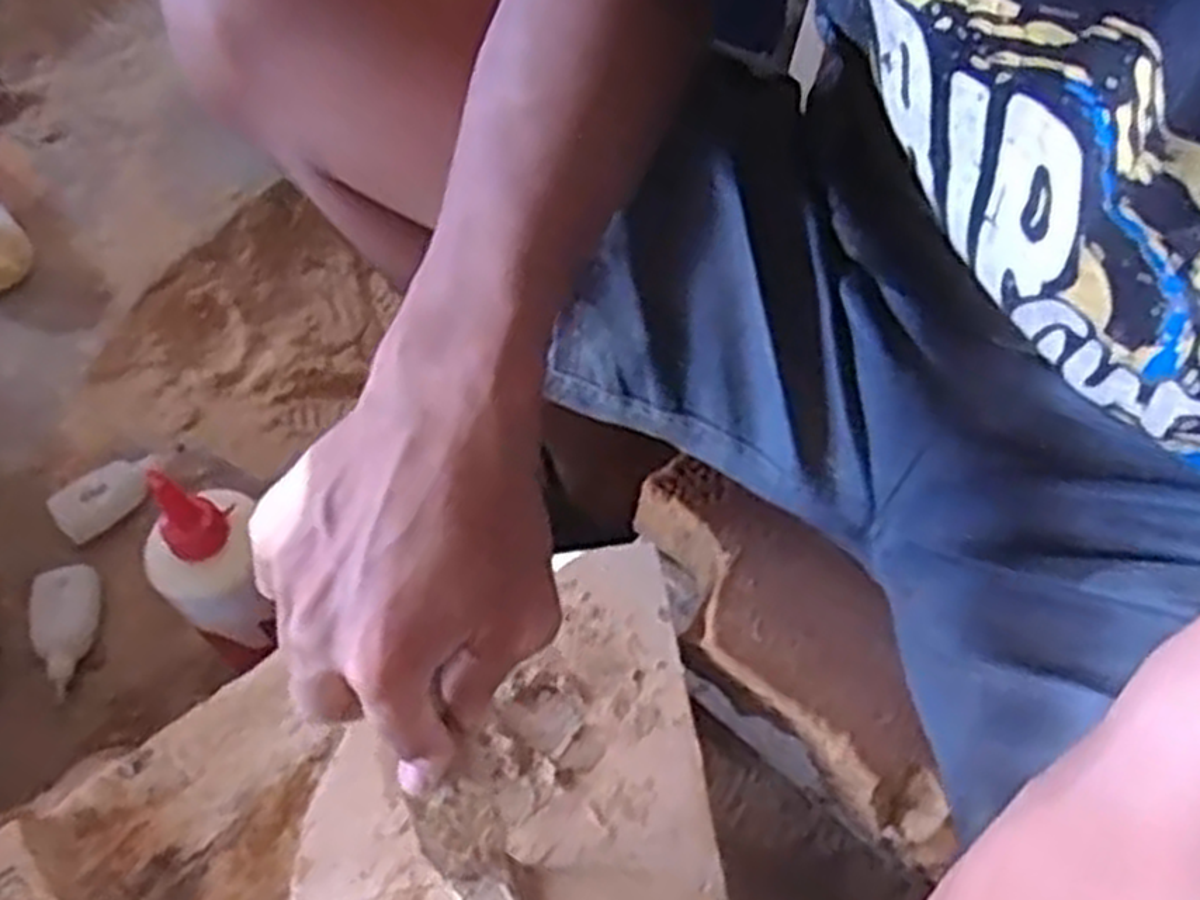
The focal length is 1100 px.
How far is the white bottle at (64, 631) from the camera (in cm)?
73.3
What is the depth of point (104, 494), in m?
0.781
